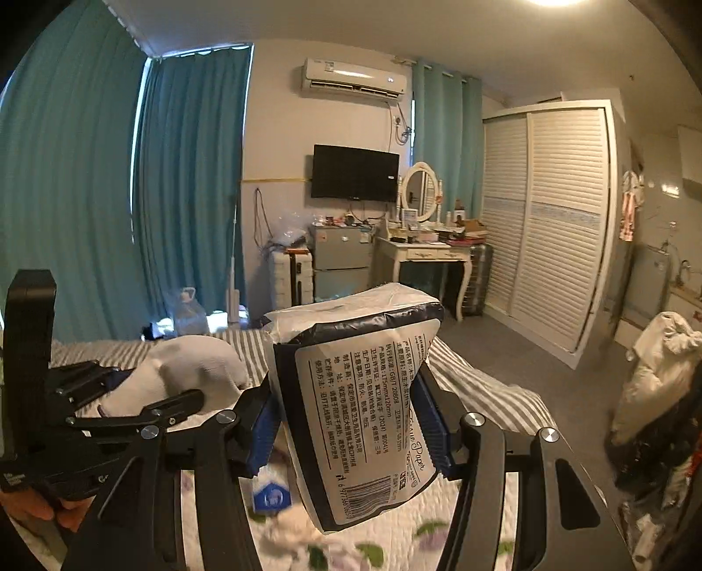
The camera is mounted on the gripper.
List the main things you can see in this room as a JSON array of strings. ["teal curtains", "air conditioner", "television", "dressing table", "oval mirror", "small fridge", "suitcase", "white wardrobe", "bed with striped bedding", "plastic-wrapped pack with a printed label", "black gripper"]
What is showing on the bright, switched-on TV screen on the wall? The TV screen on the wall is dark, with no picture showing.
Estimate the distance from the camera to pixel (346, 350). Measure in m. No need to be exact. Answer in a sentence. It's roughly 0.1 m from the lens.
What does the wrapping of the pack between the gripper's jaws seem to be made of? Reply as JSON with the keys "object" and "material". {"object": "wrapping of the pack", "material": "thin plastic film"}
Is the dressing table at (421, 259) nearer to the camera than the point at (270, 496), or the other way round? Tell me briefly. Should be the point at (270, 496).
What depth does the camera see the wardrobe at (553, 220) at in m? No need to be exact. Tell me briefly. Estimated at 1.7 m.
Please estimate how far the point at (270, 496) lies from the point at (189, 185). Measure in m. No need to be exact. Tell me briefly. Just about 2.2 m.
